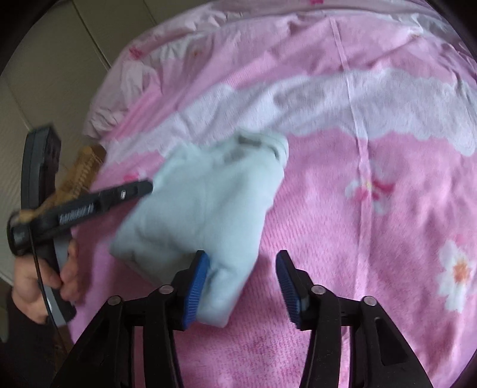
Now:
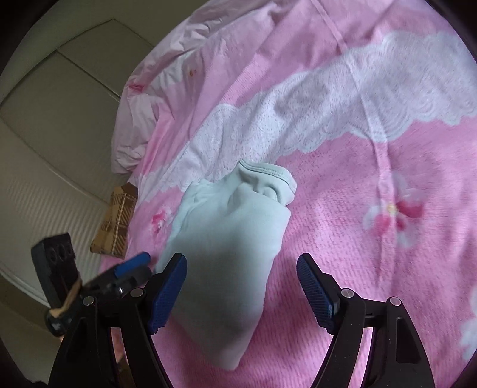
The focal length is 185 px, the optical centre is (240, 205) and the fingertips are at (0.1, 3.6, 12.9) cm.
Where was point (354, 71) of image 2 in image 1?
[350, 86]
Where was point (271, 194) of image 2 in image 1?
[271, 154]
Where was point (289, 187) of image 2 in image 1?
[284, 156]
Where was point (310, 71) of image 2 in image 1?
[313, 77]
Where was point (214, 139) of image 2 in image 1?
[207, 112]
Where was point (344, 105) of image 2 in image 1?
[335, 109]
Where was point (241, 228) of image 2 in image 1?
[238, 179]
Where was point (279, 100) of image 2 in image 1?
[280, 92]
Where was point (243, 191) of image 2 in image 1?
[243, 149]
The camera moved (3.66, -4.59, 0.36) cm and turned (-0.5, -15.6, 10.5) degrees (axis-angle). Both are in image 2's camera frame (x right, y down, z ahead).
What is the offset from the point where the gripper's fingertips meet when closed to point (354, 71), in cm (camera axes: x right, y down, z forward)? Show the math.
Match in image 1: (350, 86)
Lens distortion: large, but it has little effect on this depth
Corrected for the turn = (350, 86) rotated by (0.5, 15.6, -10.5) degrees = (402, 30)
Shift in x = 402 - 354 = 48 px
Pixels from centre = 402 - 240 = 162 px
Depth = (focal length * move right - pixels from centre * move ahead) / shift = (185 * 3.66 - 162 * 0.36) / 48 = (677.1 - 58.32) / 48 = 618.78 / 48 = 12.9 cm
Right of the camera ~ 12.1 cm
Down from the camera ~ -14.4 cm
From the fingertips = (right, down, depth) - fingertips = (12.1, -14.4, 12.9) - (0.1, 3.6, 12.9) = (12.0, -18.0, 0.0) cm
Between the fingers? no
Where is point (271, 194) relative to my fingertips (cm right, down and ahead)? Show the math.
Match in image 1: (271, 154)
Lens distortion: small
Corrected for the turn = (271, 154) rotated by (0.5, 15.6, -10.5) degrees = (315, 138)
Shift in y = 138 - 194 = -56 px
Pixels from centre = 138 - 205 = -67 px
Depth = (focal length * move down - pixels from centre * move ahead) / shift = (185 * (-4.59) - (-67) * 0.36) / (-56) = (-849.15 - (-24.12)) / (-56) = -825.03 / (-56) = 14.7 cm
Right of the camera = (x - centre x) * depth / focal length = (271 - 240) * 14.7 / 185 = 2.5 cm
Down from the camera = (y - centre y) * depth / focal length = (194 - 205) * 14.7 / 185 = -0.9 cm
From the fingertips = (right, down, depth) - fingertips = (2.5, -0.9, 14.7) - (0.1, 3.6, 12.9) = (2.4, -4.5, 1.8) cm
Between the fingers? no
